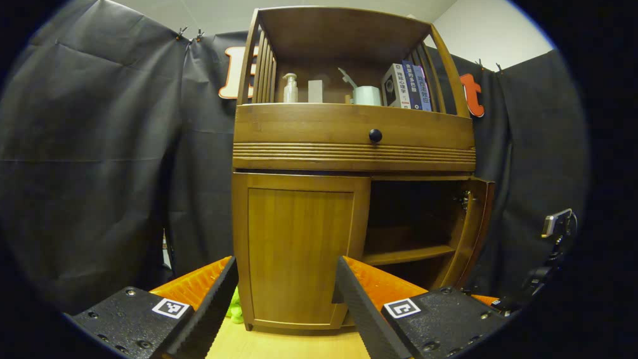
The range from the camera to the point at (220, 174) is 72.2cm.
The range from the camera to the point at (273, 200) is 38.1cm.
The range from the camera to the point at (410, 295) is 9.2cm.
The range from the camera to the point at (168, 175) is 61.6cm.
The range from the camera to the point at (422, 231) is 57.9cm.
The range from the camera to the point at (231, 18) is 112.3cm.
